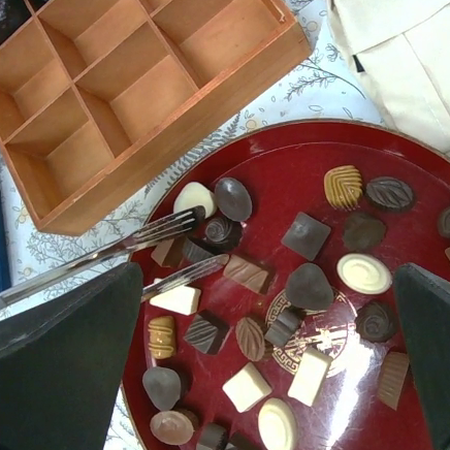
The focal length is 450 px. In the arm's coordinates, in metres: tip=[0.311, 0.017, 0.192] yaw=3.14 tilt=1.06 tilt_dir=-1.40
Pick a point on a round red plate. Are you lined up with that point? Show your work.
Round red plate: pixel (279, 159)
Where the gripper would land if lowered straight down: (343, 283)
Error right in the picture ≈ -0.047 m
Error up in the picture ≈ 0.096 m
Picture right, in the arm's axes = (cos(yaw), sin(yaw)) = (cos(3.14), sin(3.14)) = (-1.000, 0.002)
Picture up, in the arm's axes = (-sin(yaw), cos(yaw)) = (-0.002, -1.000)
Move = error right × picture right + error up × picture up = -0.047 × (-1.000, 0.002) + 0.096 × (-0.002, -1.000) = (0.047, -0.096) m
New position = tip + move = (0.311, 0.017) + (0.047, -0.096) = (0.358, -0.079) m
Length of the move = √(0.047² + (-0.096)²) = 0.107 m
Lined up (within 0.02 m)? 0.107 ≥ 0.02, so no
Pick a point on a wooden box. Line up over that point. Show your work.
Wooden box: pixel (157, 43)
Where the gripper would land if lowered straight down: (343, 283)
Error right in the picture ≈ -0.149 m
Error up in the picture ≈ 0.203 m
Picture right, in the arm's axes = (cos(yaw), sin(yaw)) = (cos(3.14), sin(3.14)) = (-1.000, 0.002)
Picture up, in the arm's axes = (-sin(yaw), cos(yaw)) = (-0.002, -1.000)
Move = error right × picture right + error up × picture up = -0.149 × (-1.000, 0.002) + 0.203 × (-0.002, -1.000) = (0.149, -0.203) m
New position = tip + move = (0.311, 0.017) + (0.149, -0.203) = (0.460, -0.186) m
Length of the move = √(0.149² + (-0.203)²) = 0.252 m
Lined up before moving (within 0.02 m)? 0.252 ≥ 0.02, so no
